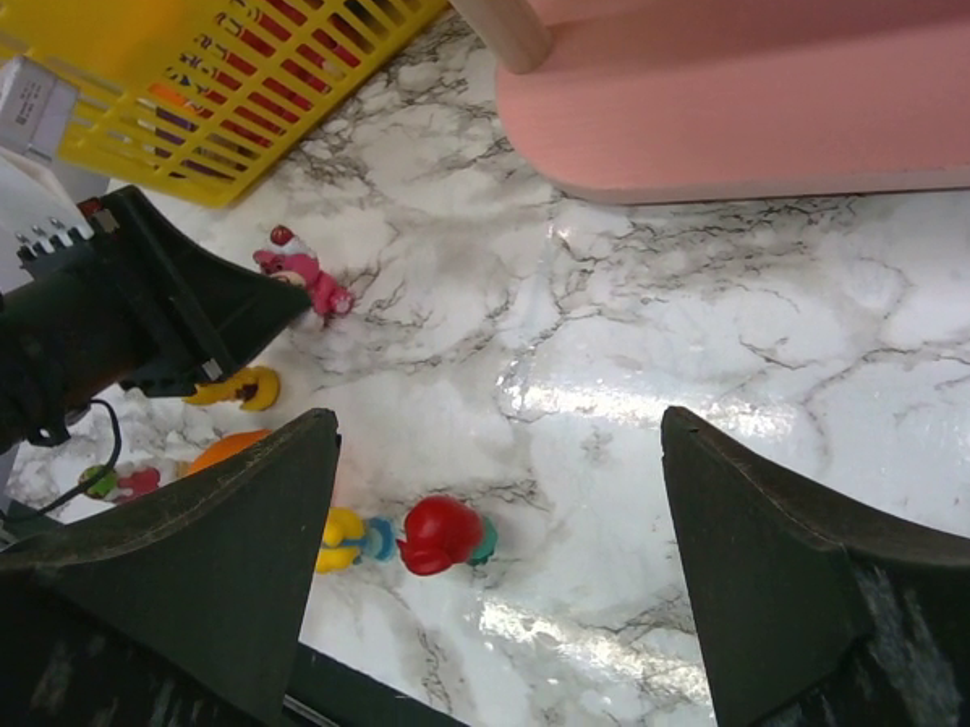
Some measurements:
teleop check: sideways distance from claw to the red toy at 447,533?
A) left by 27 millimeters
B) right by 27 millimeters
=> A) left by 27 millimeters
For alignment with the marble at 850,334, what lateral step should the arm take?
A) right by 142 millimeters
B) left by 142 millimeters
=> A) right by 142 millimeters
fingertips to the marble at 850,334, forward component along the approach axis only?
A) 172 millimeters
B) 88 millimeters
=> B) 88 millimeters
For this image, determine the depth of the red toy at 447,533.
A) 75 millimeters
B) 39 millimeters
C) 145 millimeters
D) 281 millimeters
=> D) 281 millimeters
